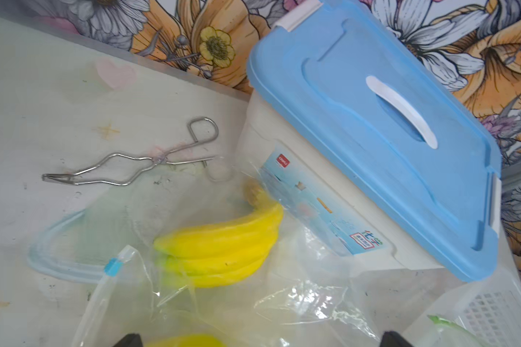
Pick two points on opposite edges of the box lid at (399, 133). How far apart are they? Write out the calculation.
Physical size ≈ 33.1 cm
Edges: (280, 19), (499, 229)
Apparent size = √((499 − 280)² + (229 − 19)²) = 303 px
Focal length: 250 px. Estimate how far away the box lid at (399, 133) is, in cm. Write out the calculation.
Depth = focal length × physical size ÷ apparent size = 250 × 33.1 ÷ 303 = 27.3 cm
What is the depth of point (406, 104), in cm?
29.3
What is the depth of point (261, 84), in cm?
22.7
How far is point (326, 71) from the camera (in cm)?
25.9
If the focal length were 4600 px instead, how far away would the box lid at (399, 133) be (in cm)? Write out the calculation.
Depth = focal length × physical size ÷ apparent size = 4600 × 33.1 ÷ 303 = 502.5 cm
